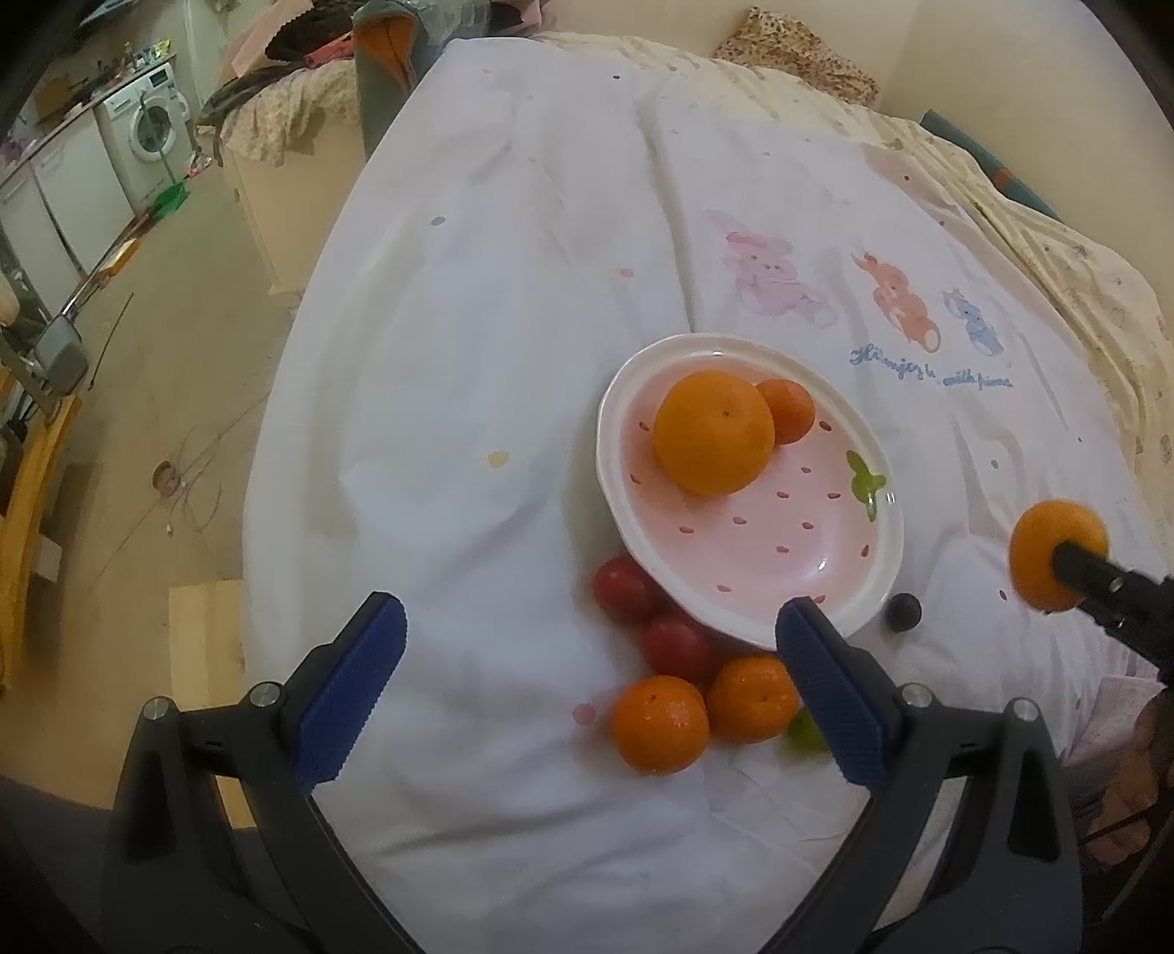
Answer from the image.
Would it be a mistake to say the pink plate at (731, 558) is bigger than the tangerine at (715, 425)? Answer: No.
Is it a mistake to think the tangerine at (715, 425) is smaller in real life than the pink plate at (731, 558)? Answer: No.
